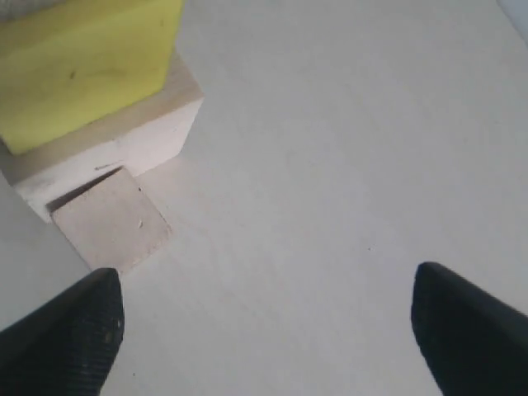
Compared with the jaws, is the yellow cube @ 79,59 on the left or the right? Left for the yellow cube @ 79,59.
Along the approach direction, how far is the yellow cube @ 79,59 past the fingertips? 16 mm.
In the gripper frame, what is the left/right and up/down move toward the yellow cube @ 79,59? You'd move 51 mm to the left and 66 mm up.
